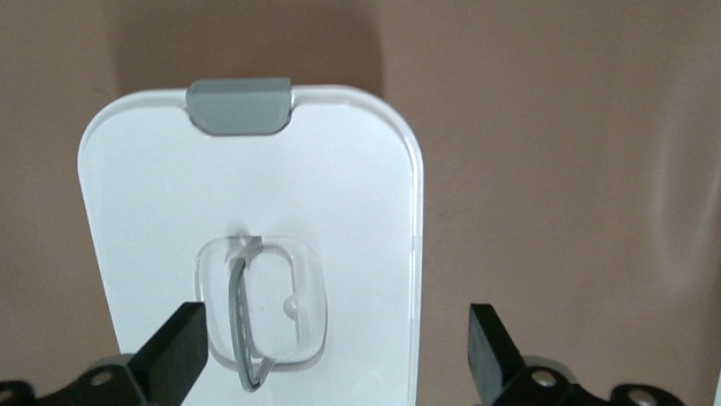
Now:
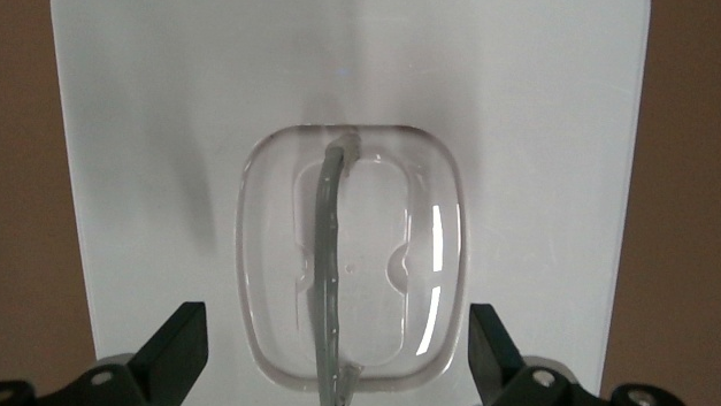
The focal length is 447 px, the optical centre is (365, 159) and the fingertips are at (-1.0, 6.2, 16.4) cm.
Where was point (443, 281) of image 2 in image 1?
[317, 313]
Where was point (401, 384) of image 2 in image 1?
[298, 367]
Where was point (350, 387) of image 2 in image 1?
[265, 369]
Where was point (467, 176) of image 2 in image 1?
[323, 260]
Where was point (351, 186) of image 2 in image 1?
[258, 266]
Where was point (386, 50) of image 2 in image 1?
[269, 198]
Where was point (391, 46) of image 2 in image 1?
[272, 196]
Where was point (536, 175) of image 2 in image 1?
[362, 259]
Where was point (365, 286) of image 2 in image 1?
[271, 317]
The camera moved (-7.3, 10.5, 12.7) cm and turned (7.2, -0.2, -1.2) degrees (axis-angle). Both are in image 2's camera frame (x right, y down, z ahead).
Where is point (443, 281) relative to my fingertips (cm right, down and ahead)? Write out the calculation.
In image 1: (317, 313)
Lens distortion: small
Without the rotation = (317, 313) rotated by (-7.2, 0.2, 1.2) degrees = (312, 378)
Disparity in x = 312 − 443 = -131 px
Pixels from centre = 312 − 365 = -53 px
Depth = (focal length × move right − pixels from centre × move ahead) ÷ disparity = (447 × (-7.3) − (-53) × 12.7) ÷ (-131) = (-3263.1 − (-673.1)) ÷ (-131) = -2590 ÷ (-131) = 19.8 cm
Right of the camera = (x − centre x) × depth ÷ focal length = (443 − 365) × 19.8 ÷ 447 = 3.5 cm
Down from the camera = (y − centre y) × depth ÷ focal length = (281 − 159) × 19.8 ÷ 447 = 5.4 cm
Offset = (right, down, depth) − fingertips = (3.5, 5.4, 19.8) − (-1.0, 6.2, 16.4) = (4.5, -0.8, 3.4) cm
Is that point where the fingertips would close? no
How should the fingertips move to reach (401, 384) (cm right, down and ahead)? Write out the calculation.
In image 1: (298, 367)
Lens distortion: small
Without the rotation = (298, 367) rotated by (-7.2, 0.2, 1.2) degrees = (290, 438)
Disparity in x = 290 − 401 = -111 px
Pixels from centre = 290 − 365 = -75 px
Depth = (focal length × move right − pixels from centre × move ahead) ÷ disparity = (447 × (-7.3) − (-75) × 12.7) ÷ (-111) = (-3263.1 − (-952.5)) ÷ (-111) = -2310.6 ÷ (-111) = 20.8 cm
Right of the camera = (x − centre x) × depth ÷ focal length = (401 − 365) × 20.8 ÷ 447 = 1.7 cm
Down from the camera = (y − centre y) × depth ÷ focal length = (384 − 159) × 20.8 ÷ 447 = 10.5 cm
Offset = (right, down, depth) − fingertips = (1.7, 10.5, 20.8) − (-1.0, 6.2, 16.4) = (2.7, 4.3, 4.4) cm
Is that point where the fingertips would close? no
